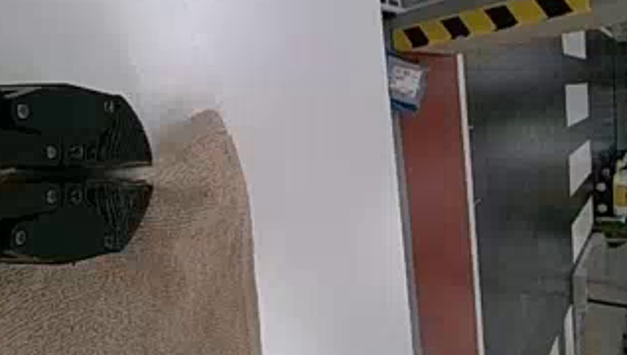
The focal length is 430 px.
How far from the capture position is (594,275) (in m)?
7.005

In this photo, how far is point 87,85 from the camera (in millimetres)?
209

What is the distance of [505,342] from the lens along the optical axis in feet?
12.049

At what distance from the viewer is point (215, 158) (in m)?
0.250

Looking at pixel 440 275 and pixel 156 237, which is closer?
pixel 156 237

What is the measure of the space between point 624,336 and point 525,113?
6.154 meters

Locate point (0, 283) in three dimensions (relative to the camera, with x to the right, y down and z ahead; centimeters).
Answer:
(-13.2, 4.5, 17.4)

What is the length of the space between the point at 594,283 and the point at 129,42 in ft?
27.036

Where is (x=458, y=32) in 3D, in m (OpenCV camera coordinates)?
(0.644, -0.647, 1.923)

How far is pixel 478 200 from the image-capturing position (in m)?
3.127

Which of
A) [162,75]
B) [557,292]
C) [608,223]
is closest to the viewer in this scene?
[162,75]

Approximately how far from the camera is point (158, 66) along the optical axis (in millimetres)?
241

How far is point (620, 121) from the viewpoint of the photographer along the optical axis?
29.503ft

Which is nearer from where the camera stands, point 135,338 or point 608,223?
point 135,338

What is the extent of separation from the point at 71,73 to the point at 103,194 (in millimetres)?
67

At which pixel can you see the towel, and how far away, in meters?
[200,263], 0.252 meters

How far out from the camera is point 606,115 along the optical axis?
27.531 feet

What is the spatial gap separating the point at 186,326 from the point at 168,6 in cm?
18.9
